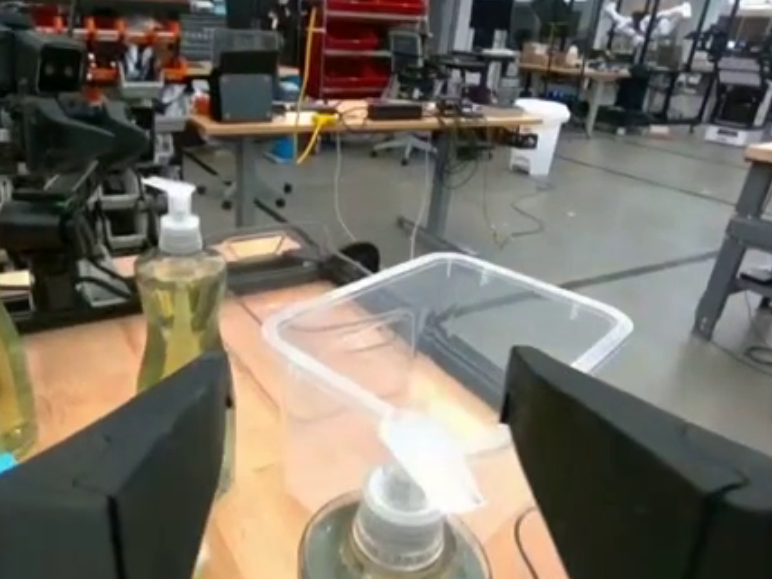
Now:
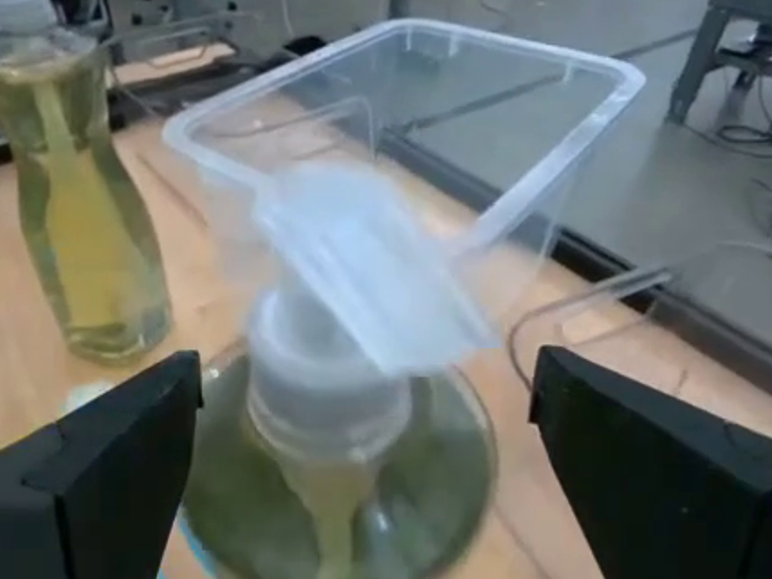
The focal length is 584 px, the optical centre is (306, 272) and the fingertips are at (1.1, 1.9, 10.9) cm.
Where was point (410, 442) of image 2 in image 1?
[441, 565]
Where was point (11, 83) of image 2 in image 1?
[161, 284]
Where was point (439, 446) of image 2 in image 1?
[454, 569]
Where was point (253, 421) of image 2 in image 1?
[354, 539]
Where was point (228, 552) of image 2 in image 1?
out of view
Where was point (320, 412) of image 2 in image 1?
[396, 539]
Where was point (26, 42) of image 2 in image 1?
[179, 260]
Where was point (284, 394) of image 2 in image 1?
[377, 526]
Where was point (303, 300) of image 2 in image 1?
[396, 475]
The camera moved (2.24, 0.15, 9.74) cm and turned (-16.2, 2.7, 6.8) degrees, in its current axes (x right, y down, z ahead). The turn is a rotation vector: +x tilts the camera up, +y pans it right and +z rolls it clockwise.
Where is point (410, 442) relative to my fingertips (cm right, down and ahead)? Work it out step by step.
Match in image 1: (441, 565)
Lens distortion: small
Corrected for the turn = (441, 565) rotated by (16.2, -2.7, -6.8) degrees = (423, 364)
Disparity in y = 364 − 442 = -78 px
Pixels from centre = 364 − 272 = 92 px
Depth = (focal length × move down − pixels from centre × move ahead) / disparity = (584 × 0.15 − 92 × 9.74) / (-78) = (87.6 − 896.08) / (-78) = -808.48 / (-78) = 10.4 cm
Right of the camera = (x − centre x) × depth / focal length = (410 − 306) × 10.4 / 584 = 1.9 cm
Down from the camera = (y − centre y) × depth / focal length = (442 − 272) × 10.4 / 584 = 3.0 cm
Offset = (right, down, depth) − fingertips = (1.9, 3.0, 10.4) − (1.1, 1.9, 10.9) = (0.8, 1.1, -0.5) cm
If I closed now, would that point be between the fingertips? yes
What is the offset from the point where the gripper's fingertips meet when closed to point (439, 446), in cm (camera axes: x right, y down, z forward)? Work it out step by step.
Match in image 1: (454, 569)
Lens distortion: small
Corrected for the turn = (454, 569) rotated by (16.2, -2.7, -6.8) degrees = (435, 366)
Disparity in y = 366 − 446 = -80 px
Pixels from centre = 366 − 272 = 94 px
Depth = (focal length × move down − pixels from centre × move ahead) / disparity = (584 × 0.15 − 94 × 9.74) / (-80) = (87.6 − 915.56) / (-80) = -827.96 / (-80) = 10.3 cm
Right of the camera = (x − centre x) × depth / focal length = (439 − 306) × 10.3 / 584 = 2.3 cm
Down from the camera = (y − centre y) × depth / focal length = (446 − 272) × 10.3 / 584 = 3.1 cm
Offset = (right, down, depth) − fingertips = (2.3, 3.1, 10.3) − (1.1, 1.9, 10.9) = (1.2, 1.2, -0.6) cm
If I closed now, would that point be between the fingertips? yes
